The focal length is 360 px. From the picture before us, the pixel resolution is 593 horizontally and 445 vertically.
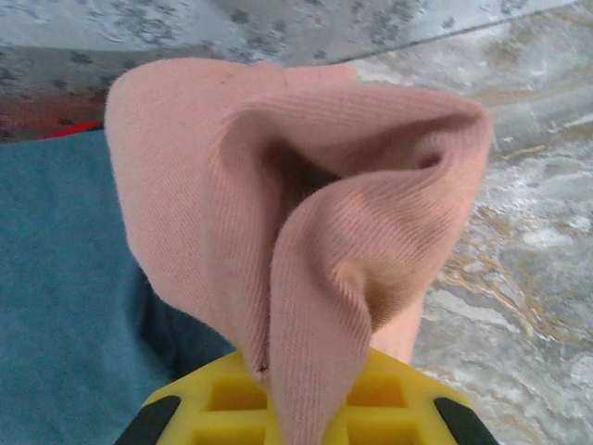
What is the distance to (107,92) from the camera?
11.54 inches

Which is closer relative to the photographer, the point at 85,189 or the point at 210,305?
the point at 210,305

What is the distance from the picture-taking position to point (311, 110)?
0.061m

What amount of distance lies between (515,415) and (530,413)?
1.1cm

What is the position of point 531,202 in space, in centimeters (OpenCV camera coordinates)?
(18.9, -1.7, 29.6)

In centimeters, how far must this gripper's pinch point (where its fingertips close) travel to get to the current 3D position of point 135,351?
13.4

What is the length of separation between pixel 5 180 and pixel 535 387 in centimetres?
37.6

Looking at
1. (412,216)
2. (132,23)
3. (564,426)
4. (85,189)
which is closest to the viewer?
(412,216)

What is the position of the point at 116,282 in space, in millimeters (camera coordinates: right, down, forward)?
(-101, 32, 198)

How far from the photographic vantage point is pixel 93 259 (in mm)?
200

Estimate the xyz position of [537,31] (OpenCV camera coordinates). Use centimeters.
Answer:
(21.3, -17.2, 32.4)

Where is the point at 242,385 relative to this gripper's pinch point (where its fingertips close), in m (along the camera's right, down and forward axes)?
(-0.013, -0.003, -0.022)

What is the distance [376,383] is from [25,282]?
203 millimetres

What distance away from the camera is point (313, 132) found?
6.4cm

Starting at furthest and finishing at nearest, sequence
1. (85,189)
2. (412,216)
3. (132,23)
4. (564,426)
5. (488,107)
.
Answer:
(488,107) > (564,426) > (132,23) > (85,189) > (412,216)

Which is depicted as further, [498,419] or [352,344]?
[498,419]

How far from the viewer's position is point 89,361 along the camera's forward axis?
0.617ft

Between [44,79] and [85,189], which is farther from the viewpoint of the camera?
[44,79]

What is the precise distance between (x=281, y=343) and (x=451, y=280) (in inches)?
10.32

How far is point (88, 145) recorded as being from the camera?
8.55 inches

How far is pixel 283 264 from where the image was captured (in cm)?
5.9

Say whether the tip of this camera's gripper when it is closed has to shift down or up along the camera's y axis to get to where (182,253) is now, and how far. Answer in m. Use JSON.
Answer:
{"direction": "up", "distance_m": 0.029}

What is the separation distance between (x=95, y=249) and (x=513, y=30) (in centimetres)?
38.1

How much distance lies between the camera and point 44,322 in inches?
7.51

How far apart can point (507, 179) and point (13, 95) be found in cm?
39.5

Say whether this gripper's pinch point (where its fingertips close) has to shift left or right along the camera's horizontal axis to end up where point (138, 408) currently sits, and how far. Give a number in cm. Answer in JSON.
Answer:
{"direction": "left", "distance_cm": 8.5}

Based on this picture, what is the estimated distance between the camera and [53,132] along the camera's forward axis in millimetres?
323
